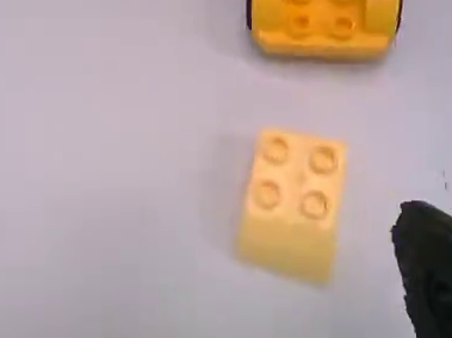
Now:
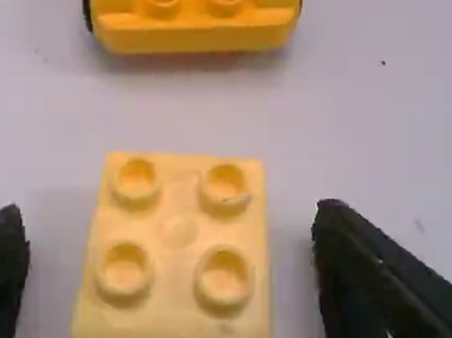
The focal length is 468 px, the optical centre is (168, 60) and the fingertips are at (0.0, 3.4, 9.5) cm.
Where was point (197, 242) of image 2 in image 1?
[305, 185]
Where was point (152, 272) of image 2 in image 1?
[282, 195]
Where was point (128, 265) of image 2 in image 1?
[270, 190]
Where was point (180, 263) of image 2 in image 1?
[296, 194]
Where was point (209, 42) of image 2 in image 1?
[328, 52]
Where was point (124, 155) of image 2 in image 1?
[270, 134]
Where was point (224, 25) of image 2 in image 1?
[340, 45]
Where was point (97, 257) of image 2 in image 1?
[255, 185]
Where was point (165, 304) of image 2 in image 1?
[286, 210]
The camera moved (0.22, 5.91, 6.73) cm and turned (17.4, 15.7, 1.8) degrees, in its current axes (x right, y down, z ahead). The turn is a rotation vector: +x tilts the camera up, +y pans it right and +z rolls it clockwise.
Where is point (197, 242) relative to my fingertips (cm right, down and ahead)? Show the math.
Same point in image 1: (305, 185)
Lens distortion: small
Corrected for the turn = (305, 185) rotated by (-17.4, -15.7, -1.8) degrees = (188, 344)
Shift in y = 344 - 242 = 102 px
Pixels from centre = 344 - 60 = 284 px
Depth = (focal length * move down - pixels from centre * move ahead) / shift = (468 * 5.91 - 284 * 6.73) / 102 = (2765.88 - 1911.32) / 102 = 854.56 / 102 = 8.4 cm
Right of the camera = (x - centre x) * depth / focal length = (197 - 168) * 8.4 / 468 = 0.5 cm
Down from the camera = (y - centre y) * depth / focal length = (242 - 60) * 8.4 / 468 = 3.3 cm
Offset = (right, down, depth) - fingertips = (0.5, 3.3, 8.4) - (0.0, 3.4, 9.5) = (0.5, -0.1, -1.1) cm
Between the fingers? yes
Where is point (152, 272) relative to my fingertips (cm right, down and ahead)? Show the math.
Same point in image 1: (282, 195)
Lens distortion: small
Corrected for the turn = (282, 195) rotated by (-17.4, -15.7, -1.8) degrees = (165, 360)
Shift in y = 360 - 272 = 88 px
Pixels from centre = 360 - 60 = 300 px
Depth = (focal length * move down - pixels from centre * move ahead) / shift = (468 * 5.91 - 300 * 6.73) / 88 = (2765.88 - 2019) / 88 = 746.88 / 88 = 8.5 cm
Right of the camera = (x - centre x) * depth / focal length = (152 - 168) * 8.5 / 468 = -0.3 cm
Down from the camera = (y - centre y) * depth / focal length = (272 - 60) * 8.5 / 468 = 3.9 cm
Offset = (right, down, depth) - fingertips = (-0.3, 3.9, 8.5) - (0.0, 3.4, 9.5) = (-0.3, 0.5, -1.0) cm
Between the fingers? yes
